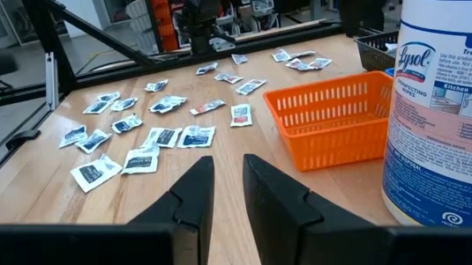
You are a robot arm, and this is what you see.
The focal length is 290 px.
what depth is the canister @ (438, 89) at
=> It's about 167 mm away.
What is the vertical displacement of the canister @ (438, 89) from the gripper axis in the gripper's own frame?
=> Jog 12 mm up.
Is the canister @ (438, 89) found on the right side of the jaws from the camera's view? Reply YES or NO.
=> YES
